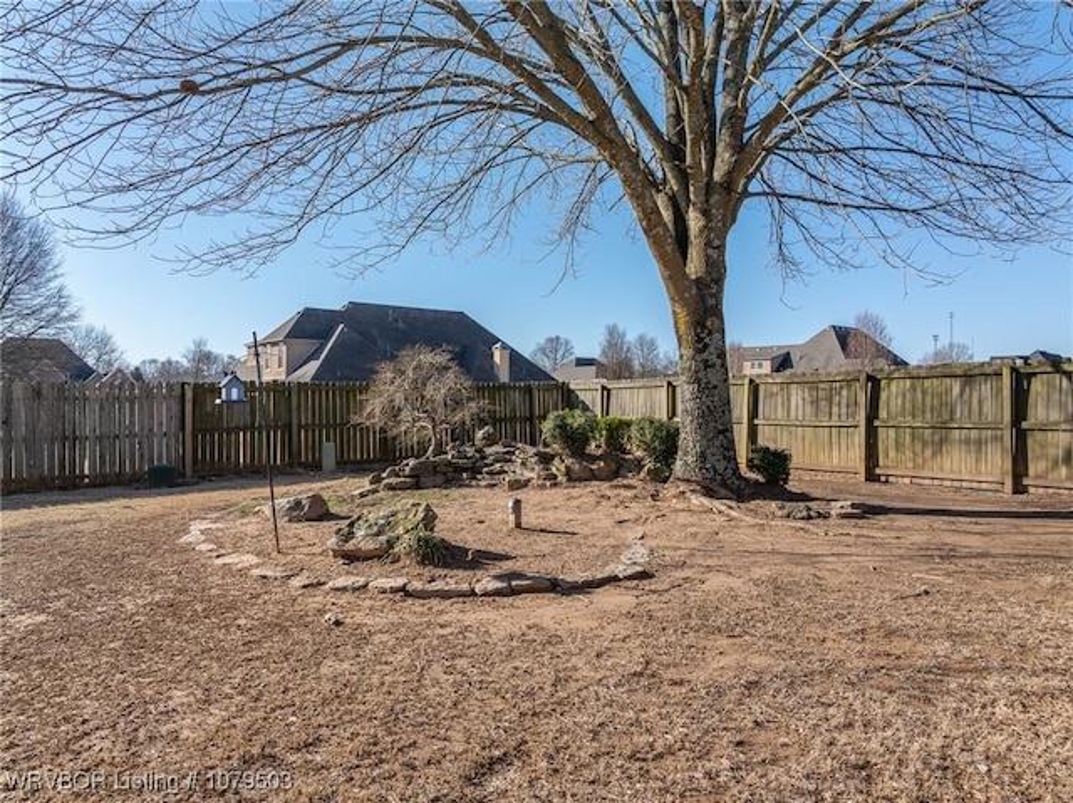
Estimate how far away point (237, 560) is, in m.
4.789
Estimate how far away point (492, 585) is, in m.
3.881
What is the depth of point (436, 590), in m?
3.863
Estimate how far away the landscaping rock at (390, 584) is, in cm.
394.9
